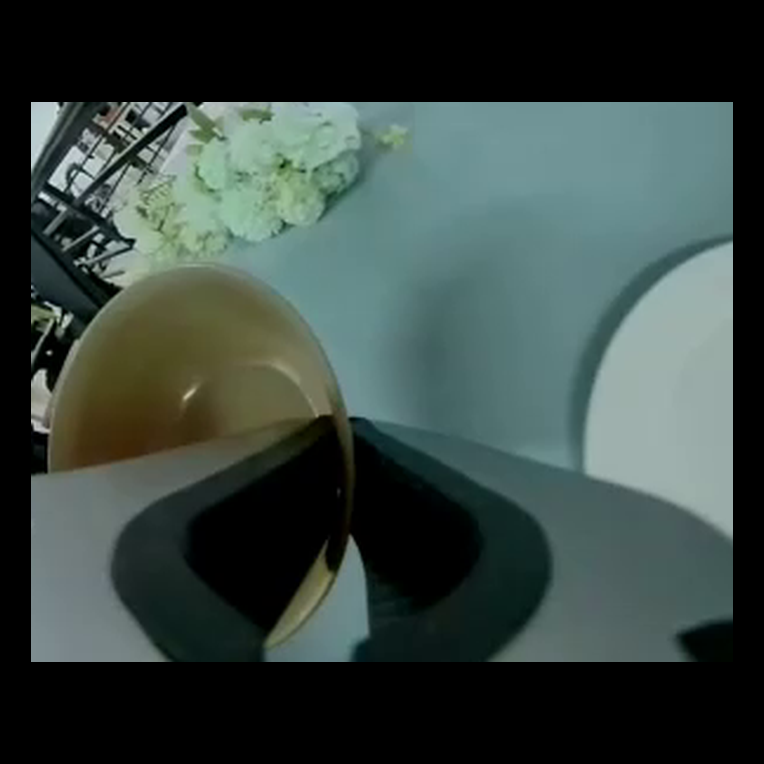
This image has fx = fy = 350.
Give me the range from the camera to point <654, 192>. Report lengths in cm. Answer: Around 14.1 cm
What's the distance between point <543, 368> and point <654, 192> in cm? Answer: Around 10.7 cm
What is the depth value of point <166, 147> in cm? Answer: Around 268.4 cm
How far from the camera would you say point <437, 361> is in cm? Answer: Around 18.6 cm
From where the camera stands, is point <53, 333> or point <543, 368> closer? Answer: Point <543, 368>
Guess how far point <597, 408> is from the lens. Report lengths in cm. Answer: Around 14.6 cm
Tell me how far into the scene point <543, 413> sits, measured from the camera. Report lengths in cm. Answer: Around 15.7 cm
